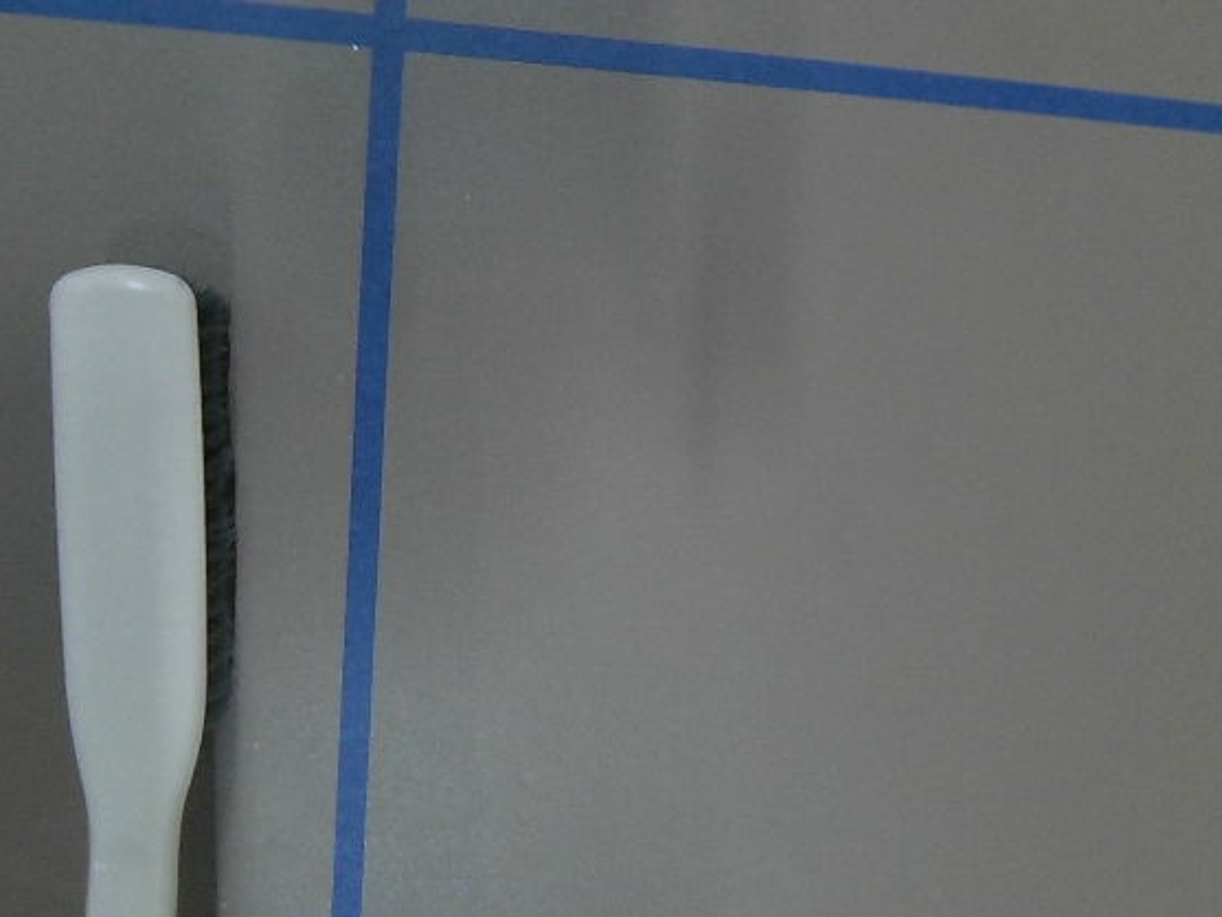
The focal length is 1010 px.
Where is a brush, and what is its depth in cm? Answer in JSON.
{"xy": [139, 345], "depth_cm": 27.9}
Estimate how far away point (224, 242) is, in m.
0.32
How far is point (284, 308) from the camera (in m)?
0.32
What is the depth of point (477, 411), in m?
0.33
